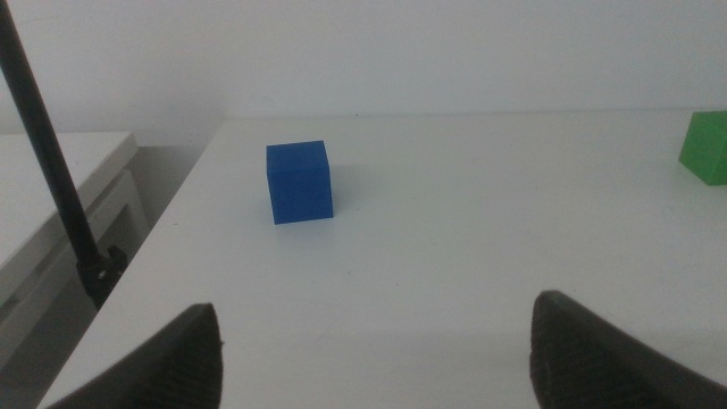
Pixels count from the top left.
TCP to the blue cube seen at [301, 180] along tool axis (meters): 0.307
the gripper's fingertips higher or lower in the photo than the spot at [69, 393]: higher
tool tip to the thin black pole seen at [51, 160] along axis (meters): 0.325
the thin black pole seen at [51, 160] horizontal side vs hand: left
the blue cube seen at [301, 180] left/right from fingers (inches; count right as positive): -2.2
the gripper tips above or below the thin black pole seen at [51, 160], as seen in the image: below
